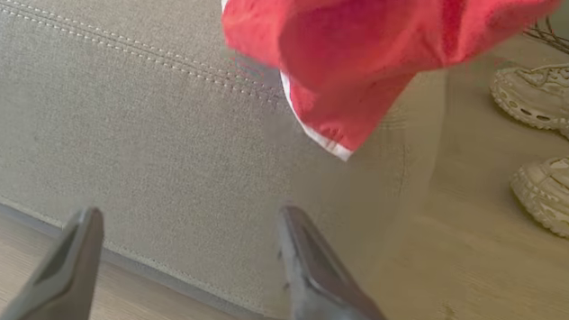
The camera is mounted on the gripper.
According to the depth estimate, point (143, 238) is 395 mm from the camera.
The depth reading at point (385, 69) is 230 mm.
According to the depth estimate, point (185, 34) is 312 mm from the camera.
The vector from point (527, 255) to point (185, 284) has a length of 566 mm.
